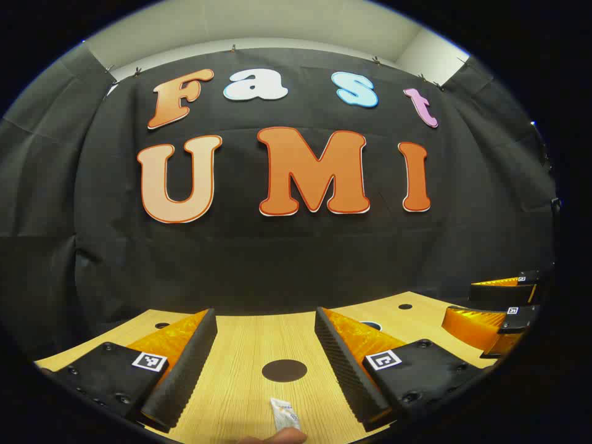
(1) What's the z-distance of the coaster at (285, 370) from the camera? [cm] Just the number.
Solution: 26.8
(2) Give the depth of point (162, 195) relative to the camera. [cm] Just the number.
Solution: 51.1
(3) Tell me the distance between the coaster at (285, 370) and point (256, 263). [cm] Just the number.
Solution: 35.5
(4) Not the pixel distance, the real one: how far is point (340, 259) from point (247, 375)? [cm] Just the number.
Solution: 45.2
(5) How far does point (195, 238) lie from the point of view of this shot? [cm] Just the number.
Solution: 52.6
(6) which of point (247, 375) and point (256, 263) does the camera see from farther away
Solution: point (256, 263)
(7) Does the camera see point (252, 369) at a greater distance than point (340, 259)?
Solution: no
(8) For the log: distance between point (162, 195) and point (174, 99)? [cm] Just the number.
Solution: 45.2
